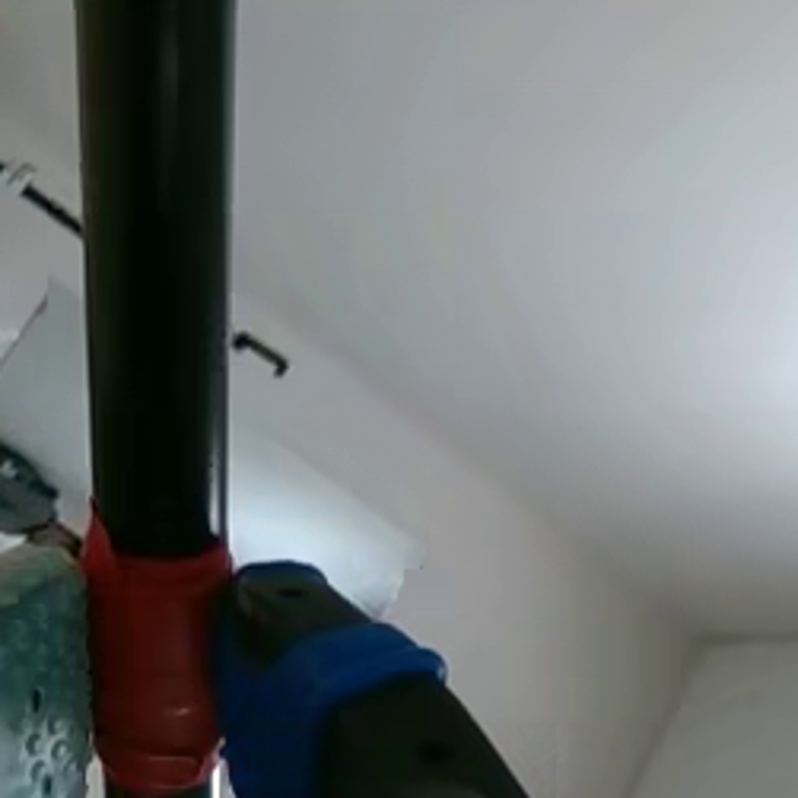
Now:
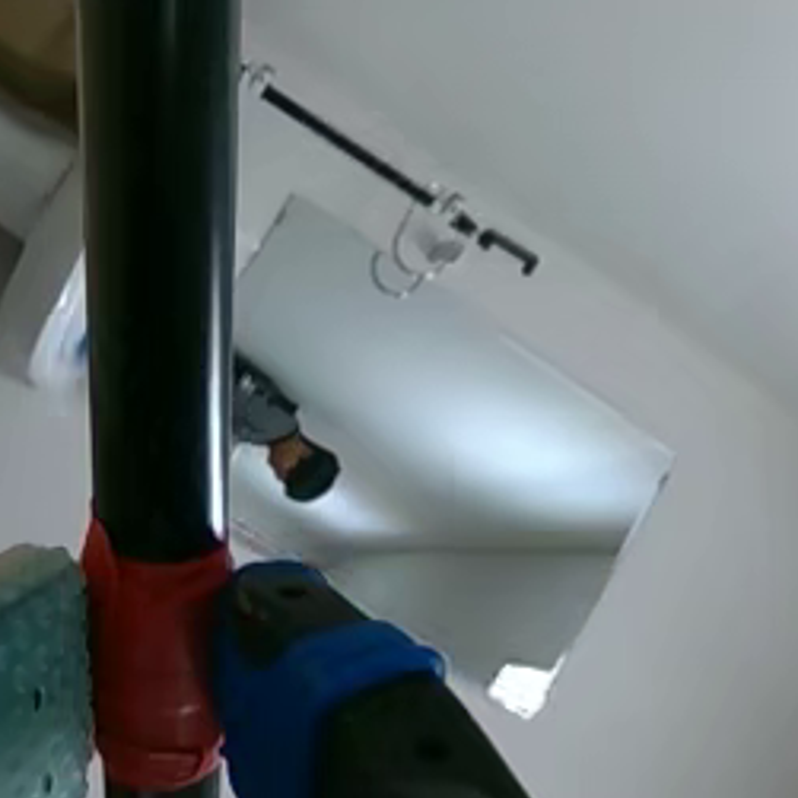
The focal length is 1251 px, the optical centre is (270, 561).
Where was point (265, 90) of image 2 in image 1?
[25, 189]
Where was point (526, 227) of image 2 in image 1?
[281, 328]
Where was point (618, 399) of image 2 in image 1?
[368, 493]
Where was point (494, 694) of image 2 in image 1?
hidden
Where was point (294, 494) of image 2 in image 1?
hidden
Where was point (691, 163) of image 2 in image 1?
[431, 277]
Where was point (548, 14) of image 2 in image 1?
[299, 132]
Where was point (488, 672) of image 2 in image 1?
hidden
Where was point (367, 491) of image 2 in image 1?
hidden
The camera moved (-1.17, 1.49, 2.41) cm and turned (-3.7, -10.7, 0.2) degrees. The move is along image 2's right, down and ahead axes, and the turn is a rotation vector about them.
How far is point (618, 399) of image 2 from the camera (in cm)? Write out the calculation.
Same point in image 1: (368, 493)
Lens distortion: small
Without the rotation = (368, 493) rotated by (3.7, 10.7, -0.2) degrees = (610, 407)
Disparity in x = 610 - 618 = -8 px, too small to triangulate
Depth ≈ 249.4 cm
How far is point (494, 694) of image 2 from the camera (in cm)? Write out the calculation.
Same point in image 1: hidden, so can't triangulate
Depth ≈ 247.9 cm
